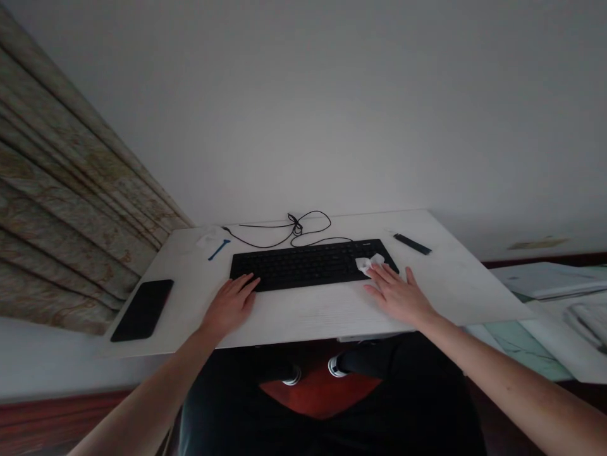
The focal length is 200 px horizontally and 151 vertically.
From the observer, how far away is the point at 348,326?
1.328 feet

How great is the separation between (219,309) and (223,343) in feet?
0.248

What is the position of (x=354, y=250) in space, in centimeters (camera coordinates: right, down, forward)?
(13.9, 8.1, 53.1)

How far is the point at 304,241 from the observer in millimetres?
592

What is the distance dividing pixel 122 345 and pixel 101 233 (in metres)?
0.299

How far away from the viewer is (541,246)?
0.945 metres

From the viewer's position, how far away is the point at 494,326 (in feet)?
1.952

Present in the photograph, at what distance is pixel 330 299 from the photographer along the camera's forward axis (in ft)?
1.458

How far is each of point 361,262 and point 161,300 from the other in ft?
1.645

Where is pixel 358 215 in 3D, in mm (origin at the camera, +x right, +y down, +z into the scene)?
(197, -59, 700)

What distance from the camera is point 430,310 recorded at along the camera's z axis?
0.359 m

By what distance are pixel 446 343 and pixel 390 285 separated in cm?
13.9

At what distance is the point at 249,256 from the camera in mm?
546

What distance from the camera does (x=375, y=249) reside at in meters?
0.535

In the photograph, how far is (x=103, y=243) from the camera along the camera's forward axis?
41.3 centimetres

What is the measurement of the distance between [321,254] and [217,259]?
295 mm

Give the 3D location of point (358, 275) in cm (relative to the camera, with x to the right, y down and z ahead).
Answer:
(13.2, 15.3, 47.5)

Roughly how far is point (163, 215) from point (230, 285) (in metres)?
0.381
